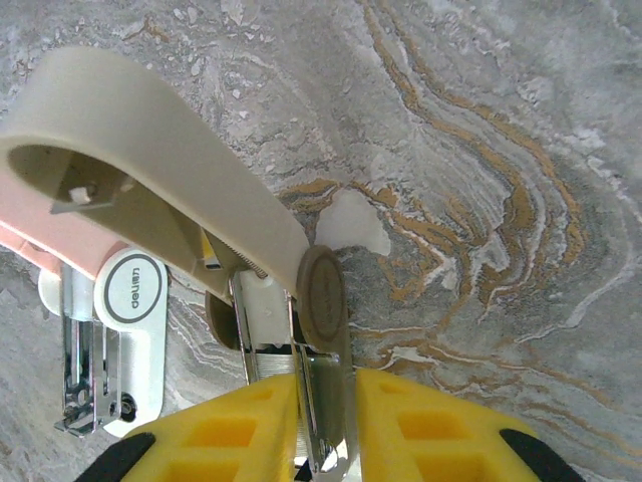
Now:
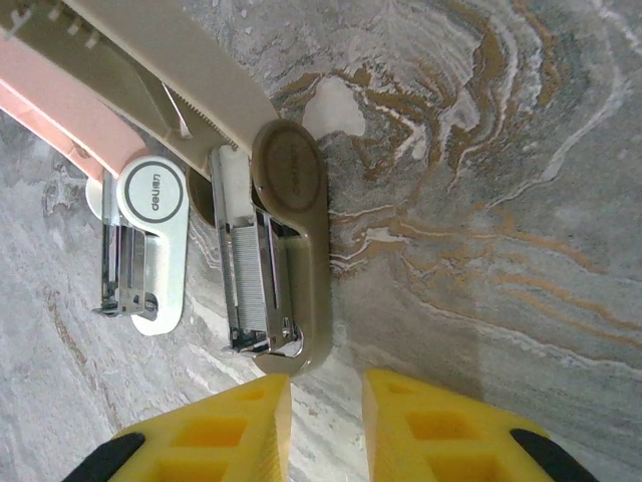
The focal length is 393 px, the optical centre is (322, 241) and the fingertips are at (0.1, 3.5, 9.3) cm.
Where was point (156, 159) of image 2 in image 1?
[135, 250]
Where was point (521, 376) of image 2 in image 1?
out of view
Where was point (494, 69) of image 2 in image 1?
[523, 221]
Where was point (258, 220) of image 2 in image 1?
[295, 351]
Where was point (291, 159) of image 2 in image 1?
[324, 287]
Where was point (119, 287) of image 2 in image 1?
[91, 394]
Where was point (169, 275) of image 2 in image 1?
[148, 373]
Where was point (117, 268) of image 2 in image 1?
[87, 372]
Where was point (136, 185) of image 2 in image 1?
[116, 284]
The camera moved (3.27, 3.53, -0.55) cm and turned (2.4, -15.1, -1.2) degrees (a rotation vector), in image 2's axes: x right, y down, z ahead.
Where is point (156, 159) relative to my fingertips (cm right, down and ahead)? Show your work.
In image 1: (135, 250)
Lens distortion: small
With the camera's turn undone = (135, 250) rotated by (-2.4, 15.1, 1.2) degrees = (250, 263)
Shift in y = 263 - 159 = 104 px
Pixels from centre = 263 - 241 = 22 px
Depth = (focal length * move down - pixels from centre * move ahead) / shift = (393 * 3.53 - 22 * (-0.55)) / 104 = (1387.29 - (-12.1)) / 104 = 1399.39 / 104 = 13.5 cm
Right of the camera = (x - centre x) * depth / focal length = (156 - 322) * 13.5 / 393 = -5.7 cm
Down from the camera = (y - centre y) * depth / focal length = (159 - 241) * 13.5 / 393 = -2.8 cm
From the fingertips = (right, down, depth) - fingertips = (-5.7, -2.8, 13.5) - (0.1, 3.5, 9.3) = (-5.8, -6.3, 4.2) cm
Would closing now pinch that exact spot? no
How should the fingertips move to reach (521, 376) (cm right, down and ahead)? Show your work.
In image 1: out of view, so can't triangulate
Estimated depth ≈ 7.6 cm
Right of the camera = (x - centre x) * depth / focal length = (521 - 322) * 7.6 / 393 = 3.8 cm
Down from the camera = (y - centre y) * depth / focal length = (376 - 241) * 7.6 / 393 = 2.6 cm
From the fingertips = (right, down, depth) - fingertips = (3.8, 2.6, 7.6) - (0.1, 3.5, 9.3) = (3.7, -0.9, -1.7) cm
Would closing now pinch that exact spot? maybe
